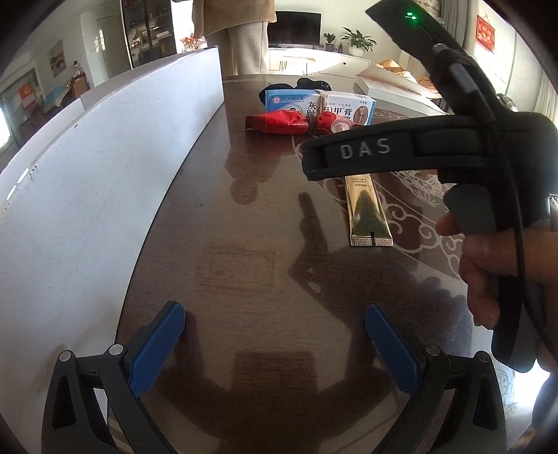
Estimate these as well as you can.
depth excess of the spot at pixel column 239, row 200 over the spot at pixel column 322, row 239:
0.021 m.
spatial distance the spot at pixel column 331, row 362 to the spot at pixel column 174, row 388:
0.085 m.
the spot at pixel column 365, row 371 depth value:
0.091 m.
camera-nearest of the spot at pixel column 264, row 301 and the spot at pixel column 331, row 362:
The spot at pixel column 331, row 362.
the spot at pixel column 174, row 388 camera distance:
0.087 m.
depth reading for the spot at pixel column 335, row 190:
0.164 m.
